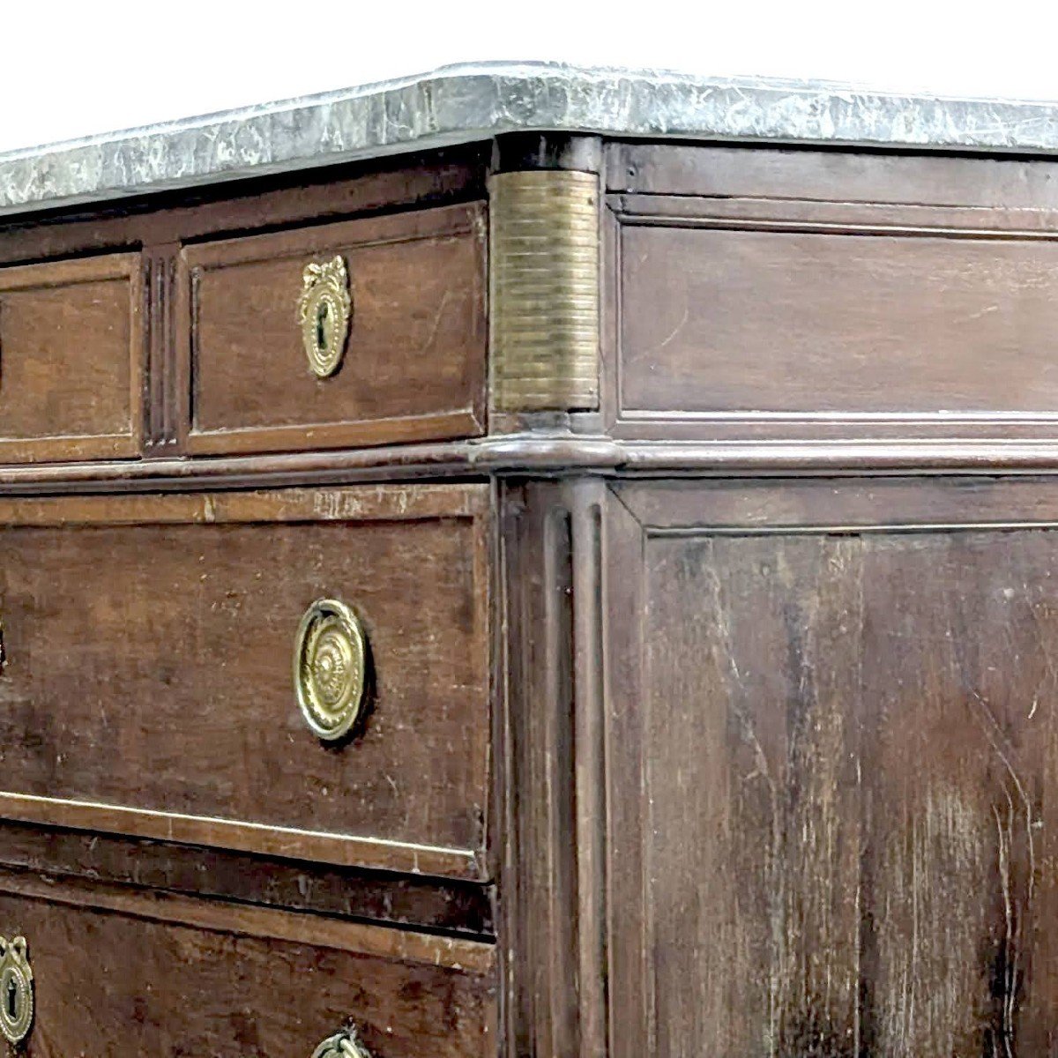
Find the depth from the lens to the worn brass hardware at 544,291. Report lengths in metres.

1.360

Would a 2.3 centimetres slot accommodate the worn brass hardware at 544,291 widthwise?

Nope

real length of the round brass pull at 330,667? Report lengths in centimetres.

7.1

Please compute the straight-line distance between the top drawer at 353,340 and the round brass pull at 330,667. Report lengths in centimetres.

16.3

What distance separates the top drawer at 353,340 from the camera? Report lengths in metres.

1.445

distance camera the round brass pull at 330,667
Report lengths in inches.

57.0

